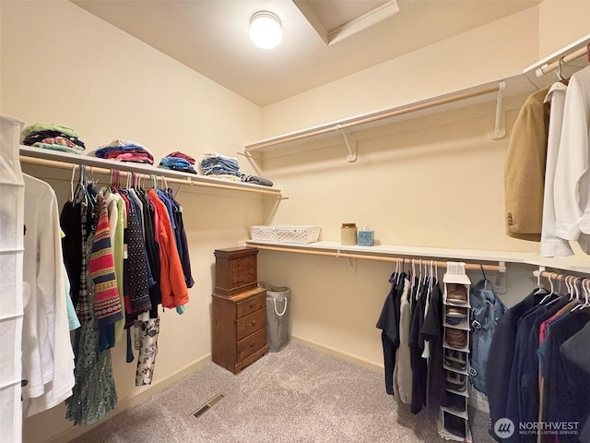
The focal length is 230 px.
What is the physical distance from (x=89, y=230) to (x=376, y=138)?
2051 mm

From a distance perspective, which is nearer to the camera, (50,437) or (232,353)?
(50,437)

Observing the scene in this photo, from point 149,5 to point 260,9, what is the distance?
0.68m

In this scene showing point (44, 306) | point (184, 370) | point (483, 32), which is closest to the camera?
point (44, 306)

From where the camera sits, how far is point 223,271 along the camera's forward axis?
209 cm

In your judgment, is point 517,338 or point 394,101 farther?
point 394,101

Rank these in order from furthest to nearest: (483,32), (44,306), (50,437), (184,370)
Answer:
1. (184,370)
2. (483,32)
3. (50,437)
4. (44,306)

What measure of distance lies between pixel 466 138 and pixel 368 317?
1.57 m

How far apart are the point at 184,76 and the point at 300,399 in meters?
2.72

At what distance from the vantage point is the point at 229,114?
2.36 meters

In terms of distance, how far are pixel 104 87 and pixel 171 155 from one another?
22.4 inches

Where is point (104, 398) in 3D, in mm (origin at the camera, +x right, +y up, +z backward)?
(-1001, -928, -1231)

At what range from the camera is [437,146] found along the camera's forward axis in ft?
5.75

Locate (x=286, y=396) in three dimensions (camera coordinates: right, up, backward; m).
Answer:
(-0.06, -1.28, -1.71)

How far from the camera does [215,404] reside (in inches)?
64.8

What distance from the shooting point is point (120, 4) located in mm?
1429

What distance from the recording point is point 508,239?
60.0 inches

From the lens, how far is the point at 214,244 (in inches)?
86.7

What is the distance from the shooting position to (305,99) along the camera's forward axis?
2395 mm

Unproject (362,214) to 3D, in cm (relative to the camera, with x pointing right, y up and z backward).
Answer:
(60, 6, -207)

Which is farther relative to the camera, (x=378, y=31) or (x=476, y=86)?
(x=378, y=31)

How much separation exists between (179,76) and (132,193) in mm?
1220

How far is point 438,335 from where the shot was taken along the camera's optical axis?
52.5 inches
